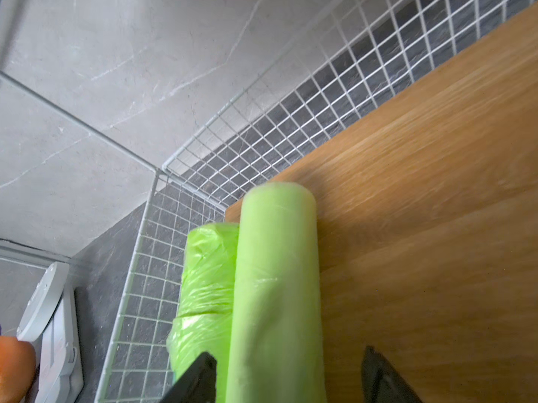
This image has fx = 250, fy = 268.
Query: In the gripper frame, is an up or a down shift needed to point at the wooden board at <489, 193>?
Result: Shift up.
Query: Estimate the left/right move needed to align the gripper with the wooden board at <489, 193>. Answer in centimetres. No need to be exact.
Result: I'd say 9 cm right.
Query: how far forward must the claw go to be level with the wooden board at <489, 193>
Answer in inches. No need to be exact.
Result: 2 in ahead.
